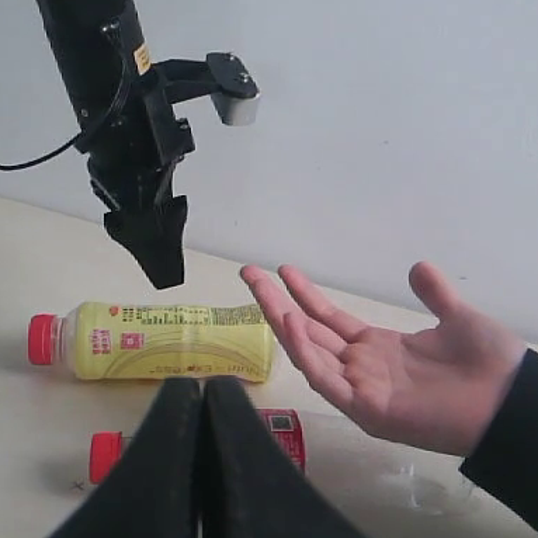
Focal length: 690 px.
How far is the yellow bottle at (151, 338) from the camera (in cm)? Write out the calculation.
Real size ≈ 5.6 cm
Endpoints: (151, 378), (152, 306)
Apparent size = √((152 − 151)² + (378 − 306)²) = 72 px
Distance from the camera = focal length × real size ÷ apparent size = 690 × 5.6 ÷ 72 = 53.7 cm
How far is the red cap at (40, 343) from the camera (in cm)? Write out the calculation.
Real size ≈ 3.8 cm
Endpoints: (39, 365), (43, 315)
Apparent size = √((43 − 39)² + (365 − 315)²) = 50 px
Distance from the camera = focal length × real size ÷ apparent size = 690 × 3.8 ÷ 50 = 52.4 cm
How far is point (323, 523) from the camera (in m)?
0.075
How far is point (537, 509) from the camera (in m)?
0.321
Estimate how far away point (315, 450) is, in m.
0.495
